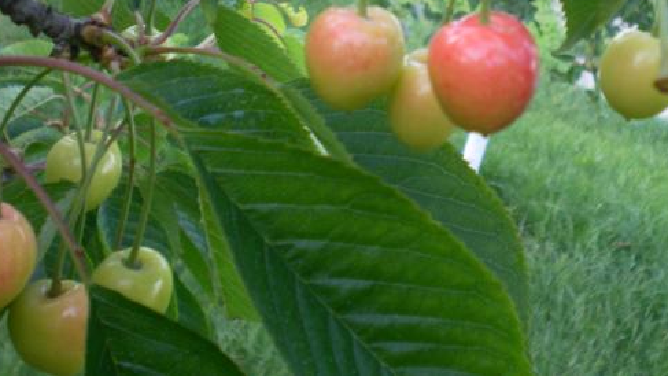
(1) Is the separation between the green leaf near (x=439, y=194) and the camera under 30 inches? Yes or no?
Solution: Yes.
(2) Does the point at (x=464, y=81) or the point at (x=349, y=191) sit farther from the camera? Tell me briefly.
Solution: The point at (x=349, y=191) sits farther back.
(3) How much larger is the depth of the point at (x=416, y=69) than that of the red cherry near (x=483, y=70)? Tell me briefly.
Solution: My estimate is 1.7 inches.
(4) i need the depth for the point at (x=376, y=254)
Tell me briefly.
Solution: It's about 12.3 inches away.
(5) Estimate the real-world distance between the point at (x=349, y=191) and the green leaf near (x=439, y=194). Tell me briefly.
Solution: My estimate is 2.2 inches.
